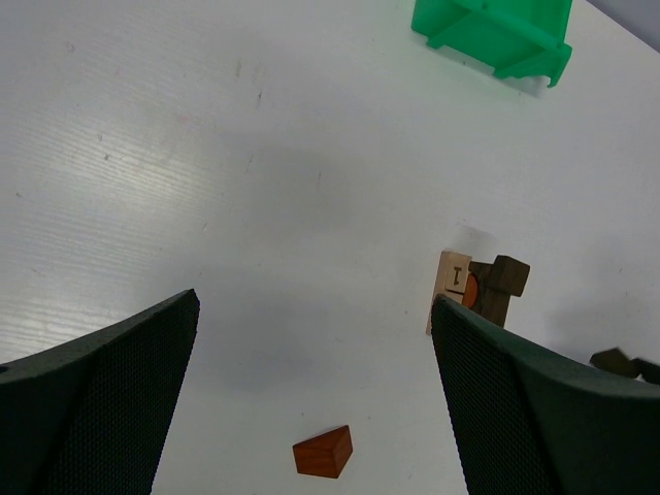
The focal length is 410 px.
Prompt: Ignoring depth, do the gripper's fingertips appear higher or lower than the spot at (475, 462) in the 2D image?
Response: higher

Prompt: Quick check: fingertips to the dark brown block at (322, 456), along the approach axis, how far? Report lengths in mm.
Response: 7

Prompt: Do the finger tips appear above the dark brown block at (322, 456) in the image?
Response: yes

